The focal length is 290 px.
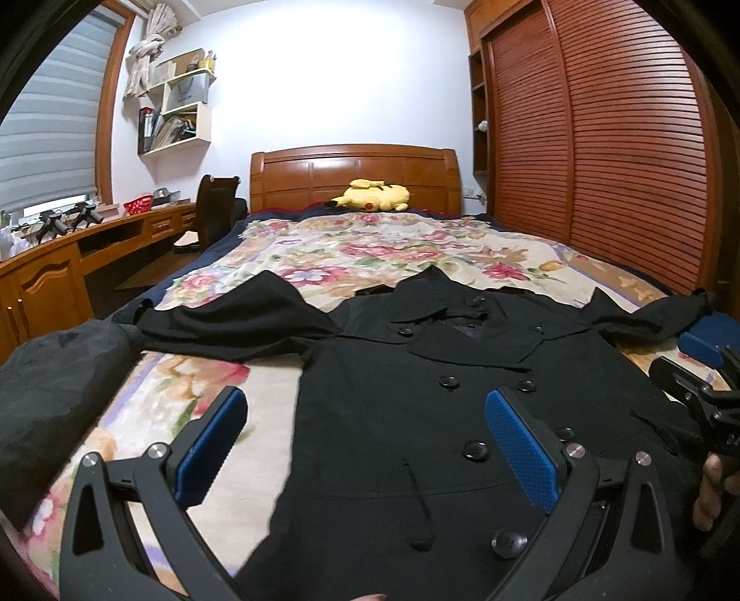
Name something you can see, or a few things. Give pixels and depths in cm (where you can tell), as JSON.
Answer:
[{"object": "floral bedspread", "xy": [416, 249]}, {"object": "black coat", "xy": [416, 406], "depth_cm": 27.3}]

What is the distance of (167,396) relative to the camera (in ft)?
0.925

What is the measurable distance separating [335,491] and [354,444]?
0.053 meters

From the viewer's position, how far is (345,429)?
9.63 inches

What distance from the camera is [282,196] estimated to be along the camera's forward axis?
174.5cm

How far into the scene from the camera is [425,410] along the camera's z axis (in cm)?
26.8

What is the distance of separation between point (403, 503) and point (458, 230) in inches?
54.54

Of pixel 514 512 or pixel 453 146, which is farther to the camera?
pixel 453 146

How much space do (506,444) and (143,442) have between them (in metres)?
0.323

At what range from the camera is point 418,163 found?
1799 millimetres

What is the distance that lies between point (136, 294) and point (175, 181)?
1.250 meters

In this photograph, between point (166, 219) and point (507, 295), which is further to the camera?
point (166, 219)

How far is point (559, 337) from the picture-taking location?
0.377 m

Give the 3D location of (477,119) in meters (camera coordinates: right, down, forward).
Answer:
(0.838, -1.433, 1.713)

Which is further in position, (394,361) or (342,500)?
(394,361)

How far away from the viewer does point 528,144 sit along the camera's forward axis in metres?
1.142

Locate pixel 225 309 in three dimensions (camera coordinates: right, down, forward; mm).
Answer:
(-217, 3, 396)

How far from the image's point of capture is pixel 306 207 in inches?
64.64
